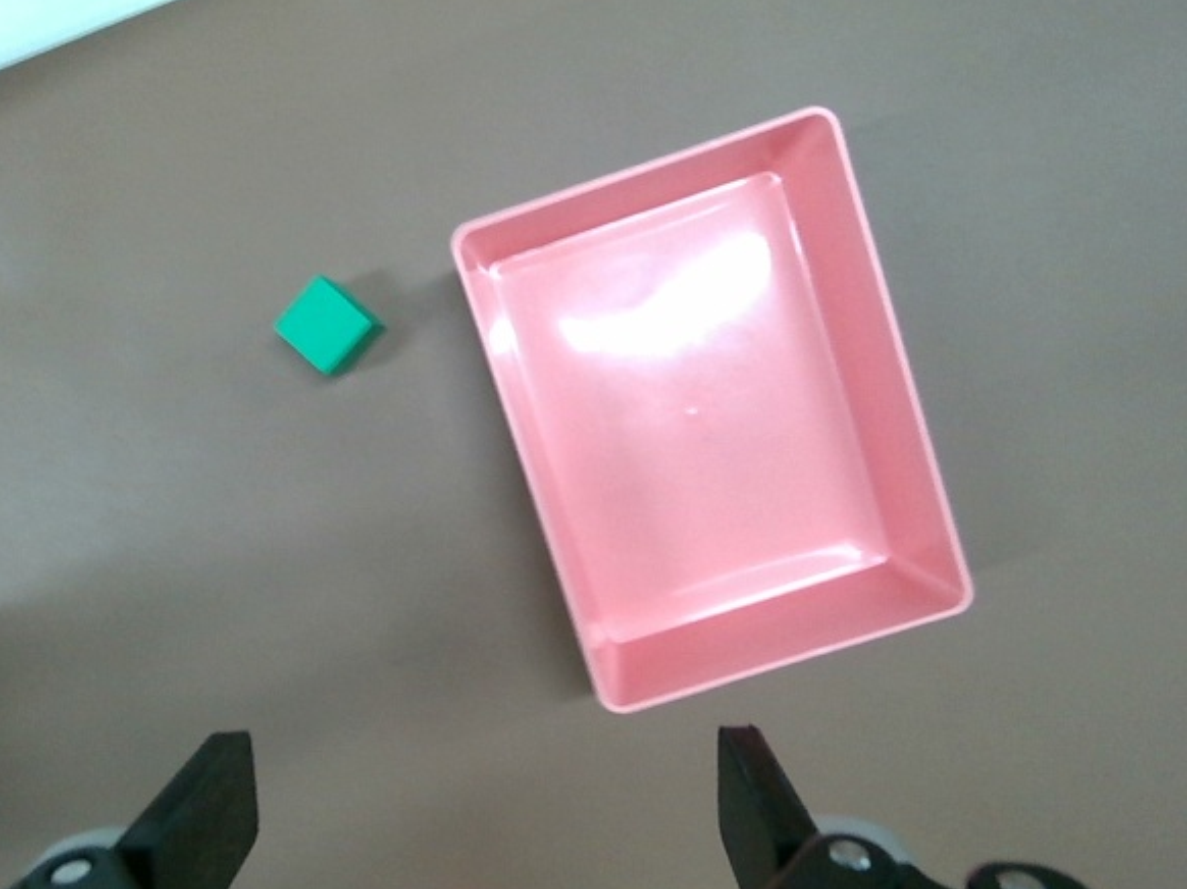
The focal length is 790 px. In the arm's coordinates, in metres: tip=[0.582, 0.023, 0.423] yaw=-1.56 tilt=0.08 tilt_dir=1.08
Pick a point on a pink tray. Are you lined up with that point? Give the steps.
Pink tray: pixel (698, 421)
Where the gripper would land: (555, 497)
Error right in the picture: about 0.104 m
Error up in the picture: about 0.050 m
Picture right, in the arm's axes = (cos(yaw), sin(yaw)) = (cos(-1.56), sin(-1.56)) = (0.011, -1.000)
Picture up, in the arm's axes = (-sin(yaw), cos(yaw)) = (1.000, 0.011)
Move = error right * picture right + error up * picture up = 0.104 * (0.011, -1.000) + 0.050 * (1.000, 0.011) = (0.051, -0.103) m
Goal = tip + move = (0.582, 0.023) + (0.051, -0.103) = (0.633, -0.080) m
Length of the move = sqrt(0.051^2 + (-0.103)^2) = 0.115 m
Lined up (within 0.02 m)? 0.115 >= 0.02, so no
